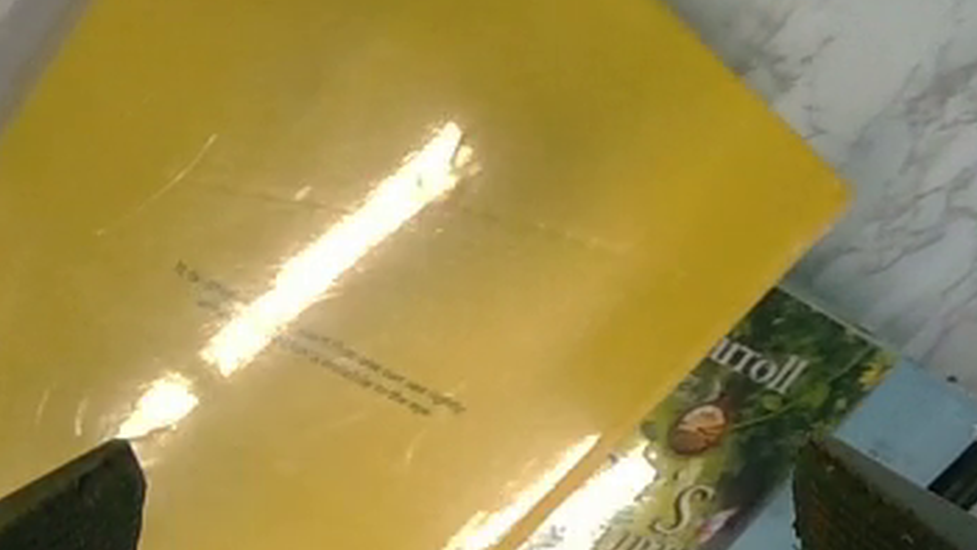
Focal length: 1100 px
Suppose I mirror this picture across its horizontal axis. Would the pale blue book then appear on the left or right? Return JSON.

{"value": "right"}

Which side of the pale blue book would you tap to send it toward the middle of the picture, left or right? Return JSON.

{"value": "right"}

